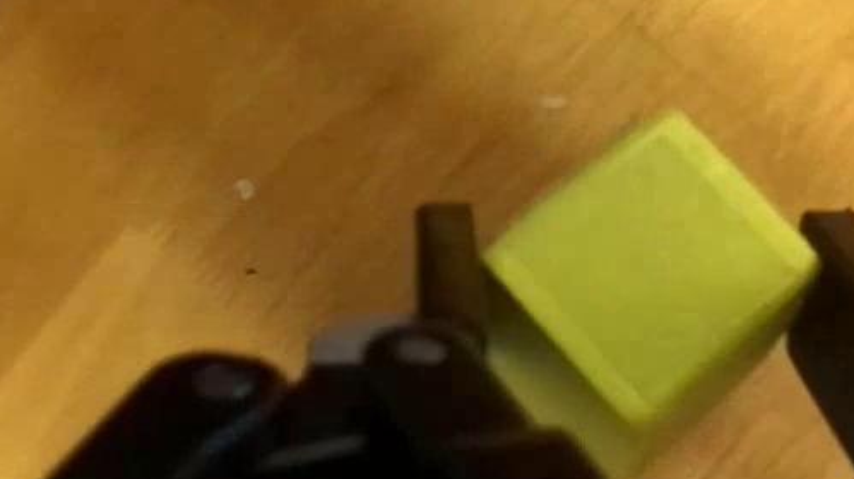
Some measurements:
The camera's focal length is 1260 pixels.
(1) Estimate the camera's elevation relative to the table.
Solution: ~32.6 centimetres
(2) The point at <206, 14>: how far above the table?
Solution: ~0.0 centimetres
